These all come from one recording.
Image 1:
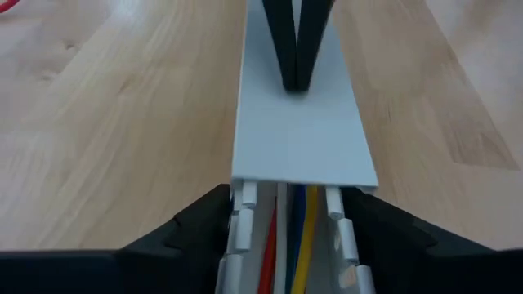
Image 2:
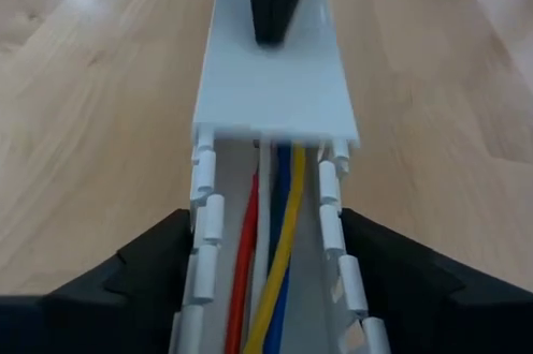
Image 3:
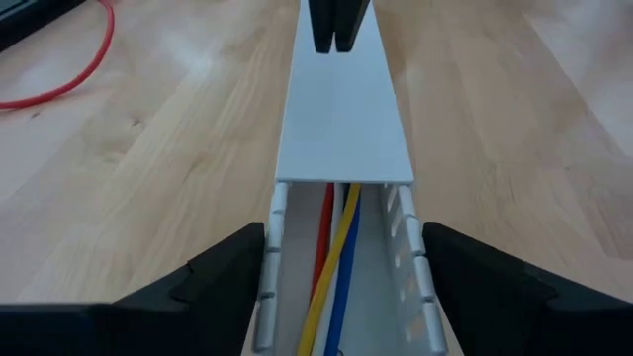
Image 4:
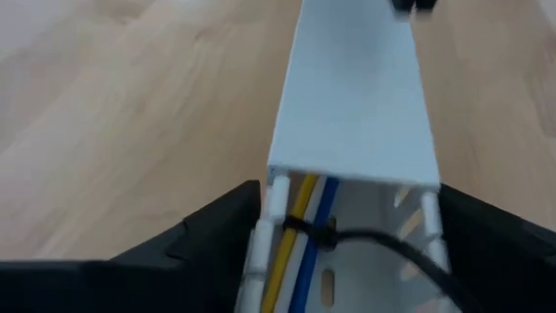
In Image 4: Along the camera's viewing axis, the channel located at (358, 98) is 0.11m out.
